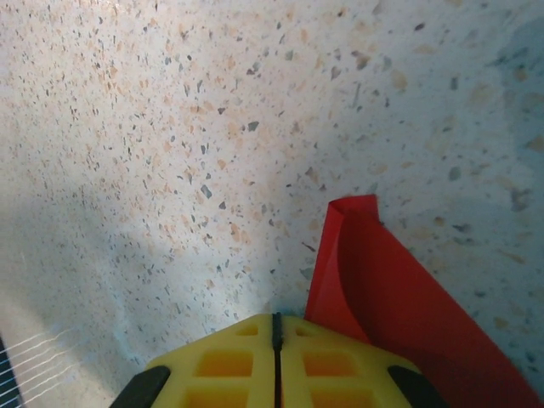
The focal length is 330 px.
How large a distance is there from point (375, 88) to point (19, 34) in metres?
0.192

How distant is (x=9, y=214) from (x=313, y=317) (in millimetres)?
312

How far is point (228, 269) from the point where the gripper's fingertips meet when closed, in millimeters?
24

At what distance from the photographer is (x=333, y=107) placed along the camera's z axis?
0.222 feet

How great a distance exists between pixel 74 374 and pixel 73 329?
0.217 feet

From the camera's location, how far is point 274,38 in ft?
0.238

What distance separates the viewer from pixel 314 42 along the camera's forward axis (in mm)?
67

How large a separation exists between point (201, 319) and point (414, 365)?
0.080 metres

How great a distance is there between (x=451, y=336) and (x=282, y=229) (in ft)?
0.141

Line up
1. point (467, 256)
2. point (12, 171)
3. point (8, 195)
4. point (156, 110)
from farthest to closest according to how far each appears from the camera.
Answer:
point (8, 195) → point (12, 171) → point (156, 110) → point (467, 256)

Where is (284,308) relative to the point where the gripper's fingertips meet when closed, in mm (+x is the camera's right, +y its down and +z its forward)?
(2, -7, -1)

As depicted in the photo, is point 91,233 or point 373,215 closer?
point 373,215

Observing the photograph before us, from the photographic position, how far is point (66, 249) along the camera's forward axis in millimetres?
205

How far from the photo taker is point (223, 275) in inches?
4.18

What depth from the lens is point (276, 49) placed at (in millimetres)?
73

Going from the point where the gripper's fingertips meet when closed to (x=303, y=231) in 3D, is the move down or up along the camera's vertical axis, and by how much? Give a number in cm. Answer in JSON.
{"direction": "up", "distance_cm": 2.9}

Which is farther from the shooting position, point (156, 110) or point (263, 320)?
point (156, 110)

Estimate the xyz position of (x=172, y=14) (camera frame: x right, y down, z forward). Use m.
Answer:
(-0.028, -0.054, 0.091)

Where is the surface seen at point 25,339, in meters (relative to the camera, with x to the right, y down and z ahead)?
(-0.300, 0.160, 0.398)

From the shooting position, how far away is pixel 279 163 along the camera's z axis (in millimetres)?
80

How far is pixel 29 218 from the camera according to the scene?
24.5cm

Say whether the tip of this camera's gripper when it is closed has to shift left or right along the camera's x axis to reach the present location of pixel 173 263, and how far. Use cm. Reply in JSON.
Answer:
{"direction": "left", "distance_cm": 3.9}

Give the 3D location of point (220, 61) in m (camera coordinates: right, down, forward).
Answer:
(-0.013, -0.037, 0.084)

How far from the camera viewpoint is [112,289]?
0.172 metres

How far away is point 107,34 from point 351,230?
0.109 m

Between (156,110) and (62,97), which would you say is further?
(62,97)

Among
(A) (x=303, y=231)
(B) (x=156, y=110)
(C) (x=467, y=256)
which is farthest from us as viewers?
(B) (x=156, y=110)
